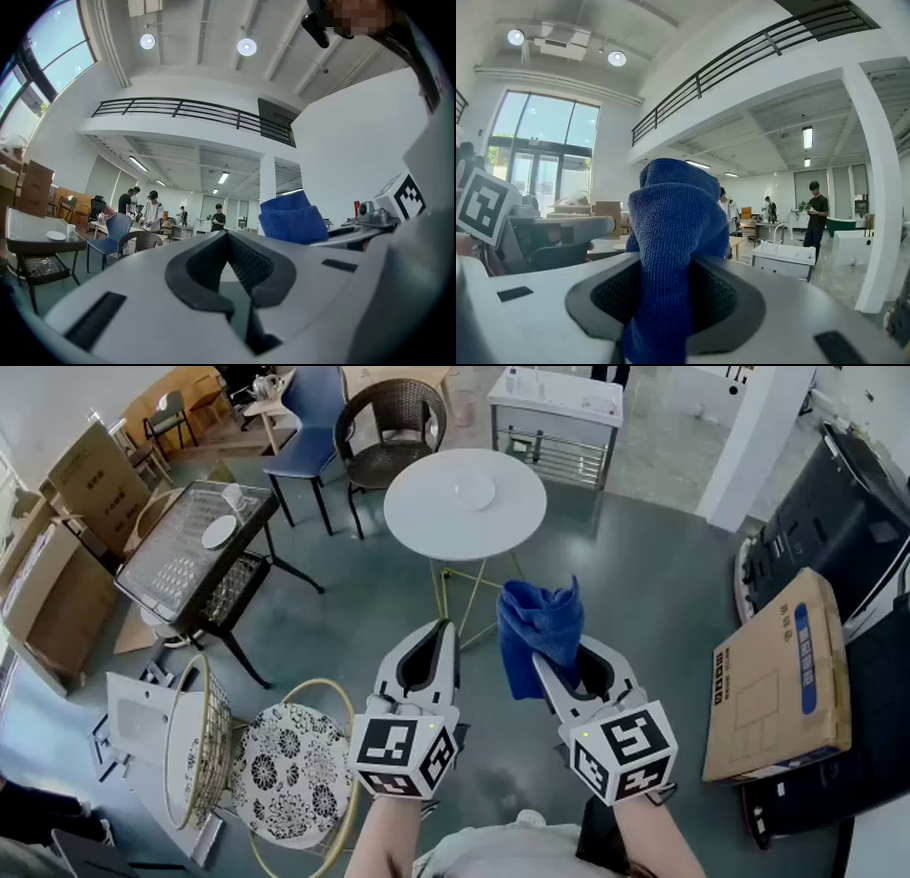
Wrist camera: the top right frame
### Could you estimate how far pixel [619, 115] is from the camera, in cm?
It's roughly 429.7 cm from the lens.

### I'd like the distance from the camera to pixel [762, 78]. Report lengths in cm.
Pixel [762, 78] sits about 137.7 cm away.

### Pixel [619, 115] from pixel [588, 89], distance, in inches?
Just about 55.3 in.

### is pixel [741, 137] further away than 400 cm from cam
no

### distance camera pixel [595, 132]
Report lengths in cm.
That's 384.6 cm.

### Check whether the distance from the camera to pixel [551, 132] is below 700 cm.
yes

